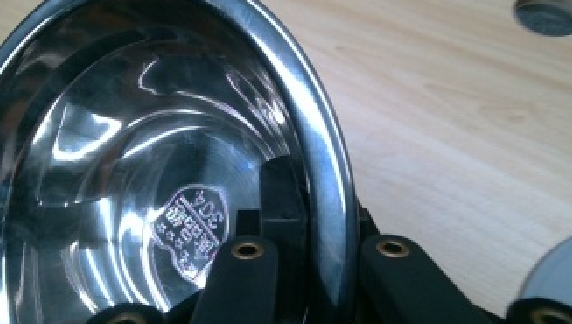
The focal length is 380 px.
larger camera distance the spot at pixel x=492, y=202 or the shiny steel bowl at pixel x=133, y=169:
the spot at pixel x=492, y=202
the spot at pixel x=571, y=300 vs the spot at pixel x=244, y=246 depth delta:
13.5 centimeters
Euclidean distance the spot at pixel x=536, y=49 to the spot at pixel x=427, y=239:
16.2 centimeters
